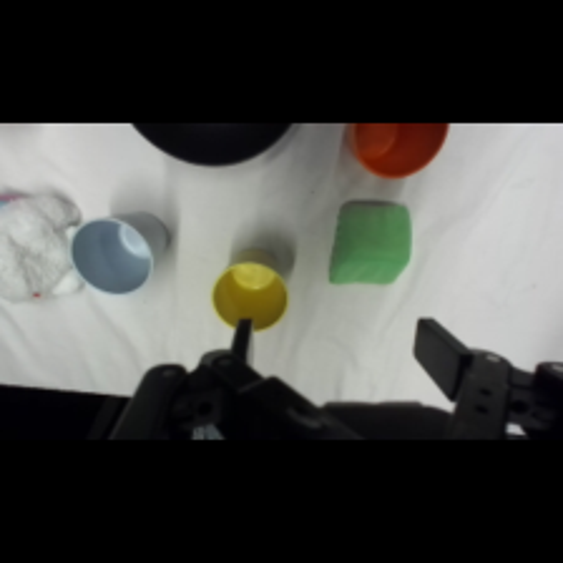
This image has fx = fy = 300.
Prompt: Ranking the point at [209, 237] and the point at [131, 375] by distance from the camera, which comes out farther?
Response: point at [131, 375]

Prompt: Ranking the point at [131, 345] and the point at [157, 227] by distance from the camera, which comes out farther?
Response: point at [131, 345]

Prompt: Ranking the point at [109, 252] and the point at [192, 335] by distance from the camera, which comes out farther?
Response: point at [192, 335]

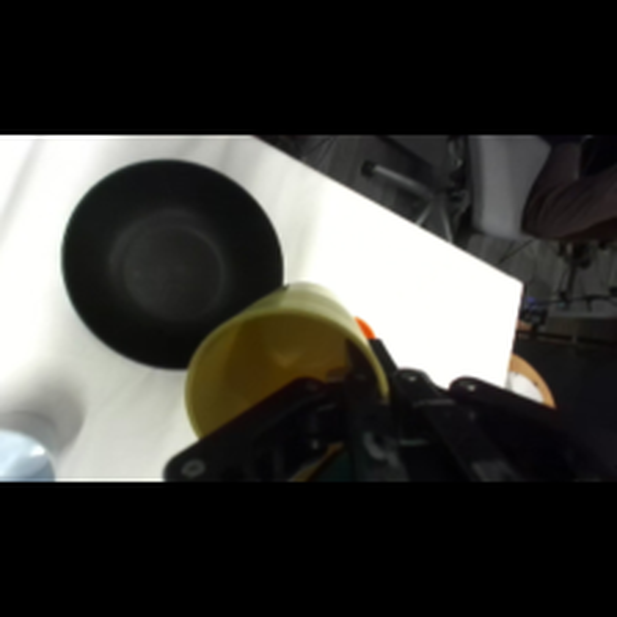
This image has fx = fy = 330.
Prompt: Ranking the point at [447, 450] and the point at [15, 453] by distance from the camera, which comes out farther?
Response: point at [15, 453]

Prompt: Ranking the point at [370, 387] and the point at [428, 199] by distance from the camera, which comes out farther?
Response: point at [428, 199]

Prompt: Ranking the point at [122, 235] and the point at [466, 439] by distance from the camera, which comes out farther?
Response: point at [122, 235]

